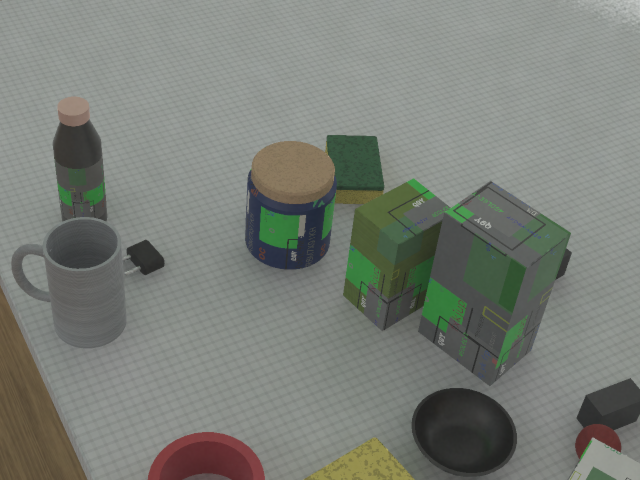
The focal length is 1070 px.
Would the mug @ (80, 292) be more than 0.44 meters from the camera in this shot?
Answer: Yes
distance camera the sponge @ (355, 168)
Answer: That's 1.181 meters.
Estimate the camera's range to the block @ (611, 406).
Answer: Estimated at 0.961 meters.
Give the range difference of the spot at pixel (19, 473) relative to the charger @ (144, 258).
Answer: Around 0.611 meters deeper.
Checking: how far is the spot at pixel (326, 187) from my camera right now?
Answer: 1.039 meters, roughly.
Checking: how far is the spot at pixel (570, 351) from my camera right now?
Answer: Estimated at 1.051 meters.
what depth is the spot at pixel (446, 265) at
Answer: Approximately 0.972 meters.
